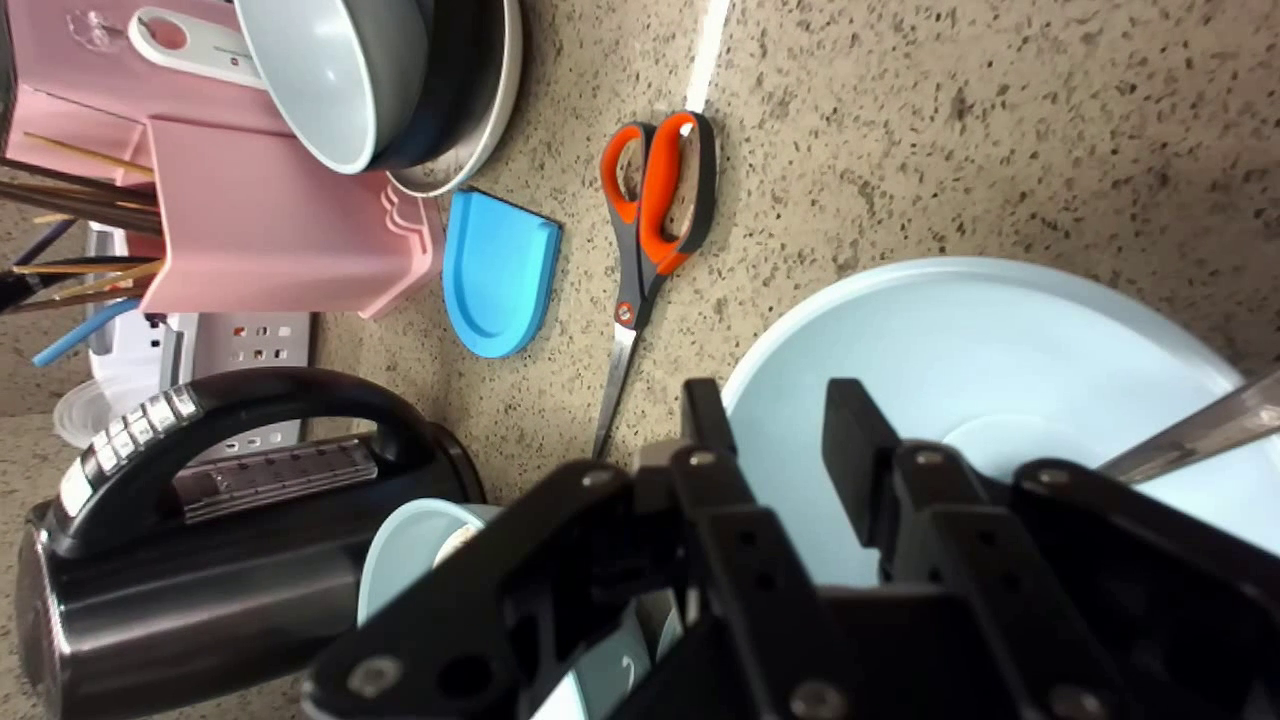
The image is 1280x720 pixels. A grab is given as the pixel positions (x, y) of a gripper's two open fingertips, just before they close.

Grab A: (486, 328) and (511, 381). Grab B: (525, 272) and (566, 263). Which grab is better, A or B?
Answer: B

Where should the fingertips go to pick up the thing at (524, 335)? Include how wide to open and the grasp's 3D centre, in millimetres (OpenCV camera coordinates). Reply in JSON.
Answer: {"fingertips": [[517, 296], [557, 326]], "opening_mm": 43, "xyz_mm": [-68, -32, 463]}

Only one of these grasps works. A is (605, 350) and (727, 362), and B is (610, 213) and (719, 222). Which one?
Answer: B

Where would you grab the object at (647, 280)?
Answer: [[608, 236], [737, 205]]

